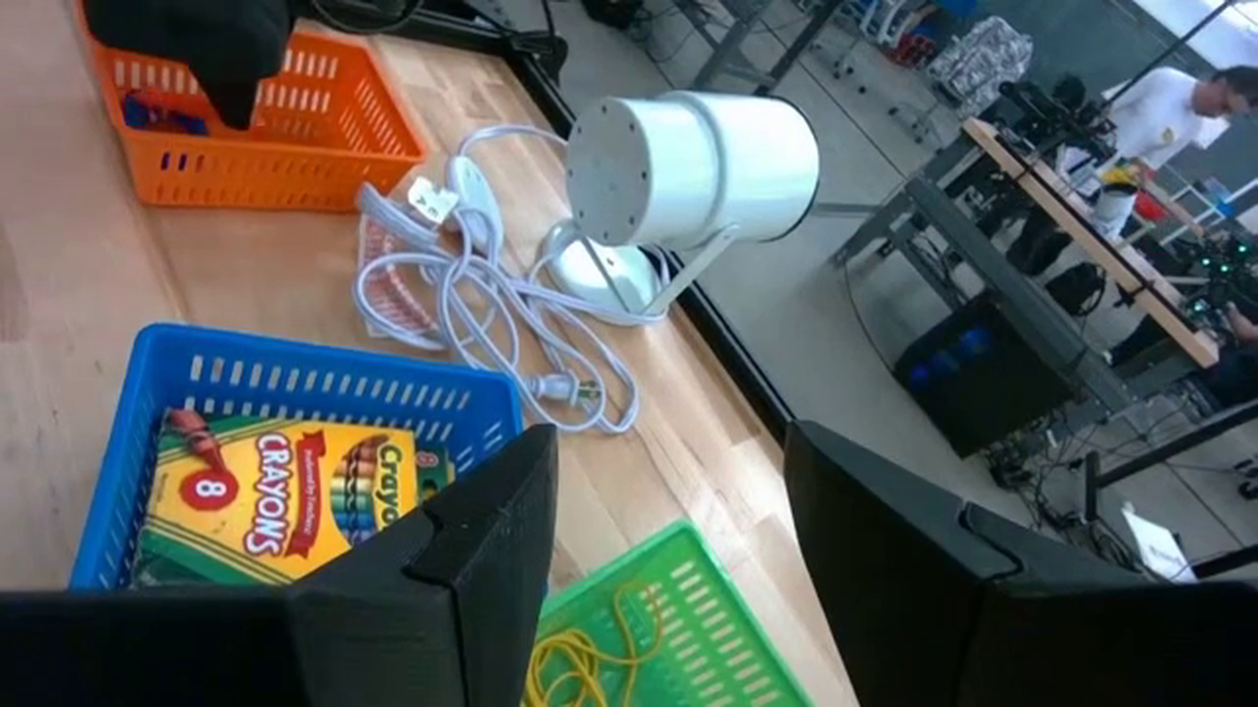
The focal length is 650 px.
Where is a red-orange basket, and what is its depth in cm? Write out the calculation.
Pixel: (256, 160)
Edge pixels: (115, 127), (408, 119)
Span in the image = √((408 - 115)² + (127 - 119)²) = 293 px
Real span ≈ 15.0 cm
Depth = focal length · real span / span in the image = 650 · 15.0 / 293 = 33.3 cm
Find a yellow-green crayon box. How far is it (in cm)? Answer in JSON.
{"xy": [278, 489], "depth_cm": 24.7}
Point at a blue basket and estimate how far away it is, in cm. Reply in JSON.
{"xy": [203, 370], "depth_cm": 25.2}
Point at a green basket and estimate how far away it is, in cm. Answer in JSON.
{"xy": [718, 666], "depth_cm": 31.9}
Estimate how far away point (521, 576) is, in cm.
8.1
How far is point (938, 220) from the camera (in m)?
2.65
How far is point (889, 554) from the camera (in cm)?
7.5
